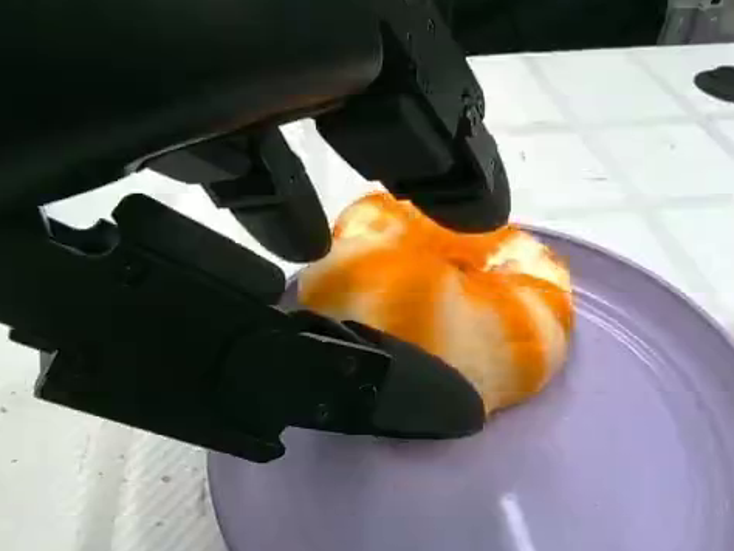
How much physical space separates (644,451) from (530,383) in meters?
0.051

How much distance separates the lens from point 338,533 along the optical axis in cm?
20.1

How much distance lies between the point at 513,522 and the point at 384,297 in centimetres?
8.8

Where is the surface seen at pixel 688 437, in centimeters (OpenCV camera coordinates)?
(11.9, 6.0, 22.2)

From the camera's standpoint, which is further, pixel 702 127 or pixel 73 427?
pixel 702 127

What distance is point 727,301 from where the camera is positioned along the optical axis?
285mm

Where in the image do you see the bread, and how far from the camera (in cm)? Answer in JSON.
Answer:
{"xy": [460, 294], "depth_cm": 20.4}

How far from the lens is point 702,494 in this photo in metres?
0.207

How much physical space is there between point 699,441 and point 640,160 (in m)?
0.211

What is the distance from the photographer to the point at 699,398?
0.229m

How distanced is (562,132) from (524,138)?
2.9cm

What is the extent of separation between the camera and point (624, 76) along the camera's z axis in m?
0.458

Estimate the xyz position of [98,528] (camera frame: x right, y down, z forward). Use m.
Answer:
(-0.090, 0.085, 0.212)

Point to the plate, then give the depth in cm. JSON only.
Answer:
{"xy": [632, 499], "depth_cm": 21.1}

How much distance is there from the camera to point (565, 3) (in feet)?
2.198

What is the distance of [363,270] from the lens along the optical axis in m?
0.200

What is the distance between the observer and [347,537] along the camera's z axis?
0.657ft

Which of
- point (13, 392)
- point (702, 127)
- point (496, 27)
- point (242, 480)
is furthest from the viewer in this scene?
point (496, 27)

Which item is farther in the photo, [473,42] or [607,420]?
[473,42]
